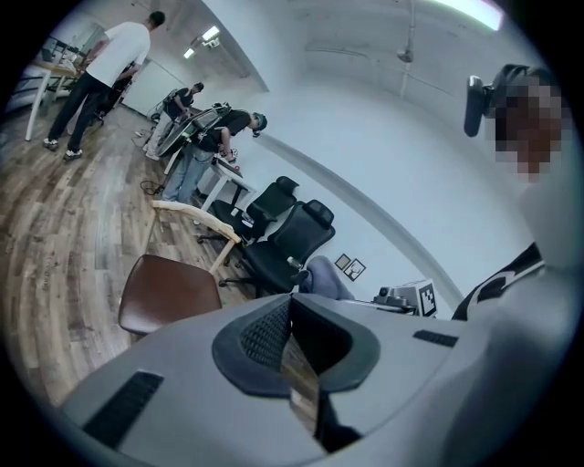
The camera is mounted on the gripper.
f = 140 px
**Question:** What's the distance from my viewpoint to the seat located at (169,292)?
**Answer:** Looks like 0.408 meters.

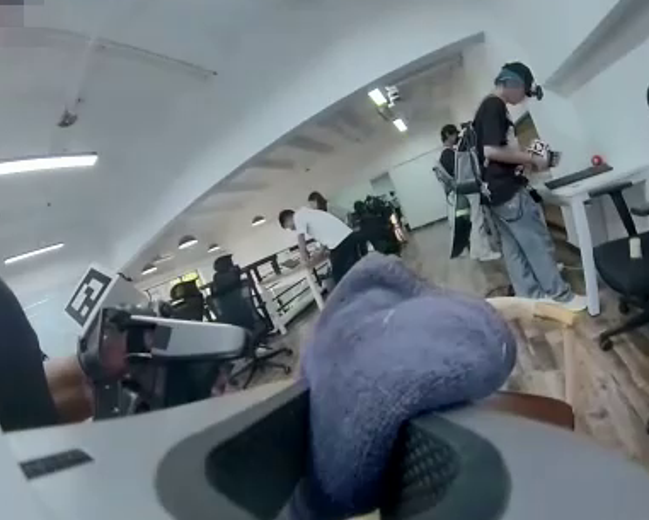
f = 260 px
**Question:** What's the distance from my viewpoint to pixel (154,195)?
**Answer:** Looks like 3.715 meters.

